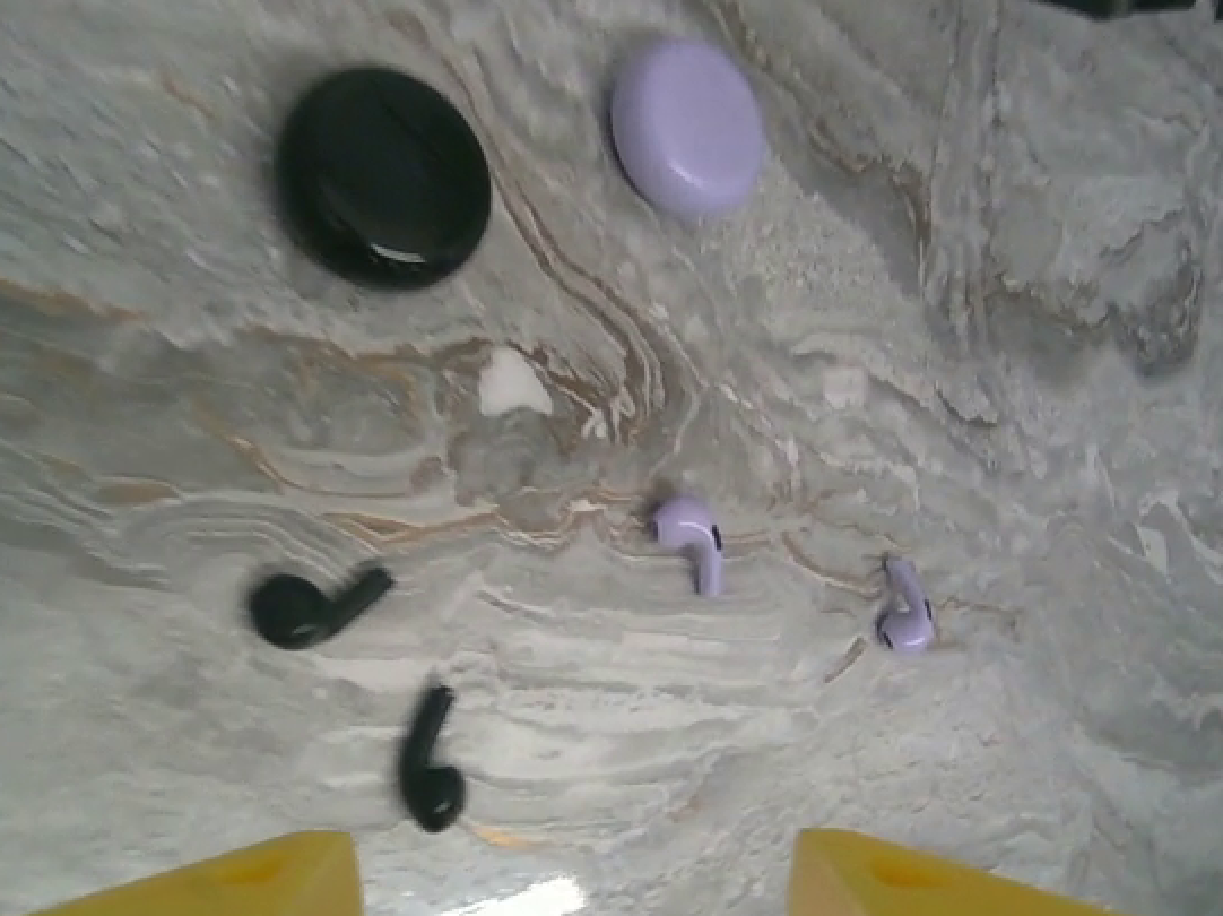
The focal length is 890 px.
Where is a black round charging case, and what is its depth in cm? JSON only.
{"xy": [380, 170], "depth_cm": 18.4}
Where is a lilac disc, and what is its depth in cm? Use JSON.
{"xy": [688, 130], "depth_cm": 24.8}
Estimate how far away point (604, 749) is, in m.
0.23
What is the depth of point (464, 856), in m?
0.21
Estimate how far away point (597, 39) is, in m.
0.25
